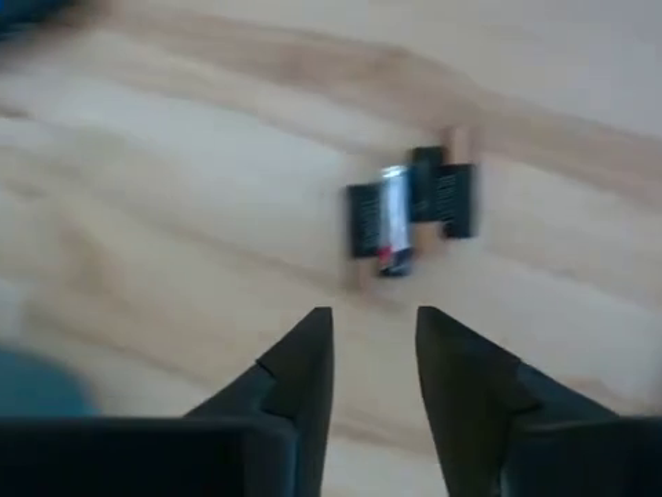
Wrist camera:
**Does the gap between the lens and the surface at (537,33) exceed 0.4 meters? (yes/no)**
no

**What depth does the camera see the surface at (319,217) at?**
approximately 21.0 centimeters

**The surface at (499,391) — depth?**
approximately 6.5 centimeters

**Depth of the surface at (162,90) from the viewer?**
approximately 21.1 centimeters

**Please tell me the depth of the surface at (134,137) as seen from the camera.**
approximately 21.5 centimeters

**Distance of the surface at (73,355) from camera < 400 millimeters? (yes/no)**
yes

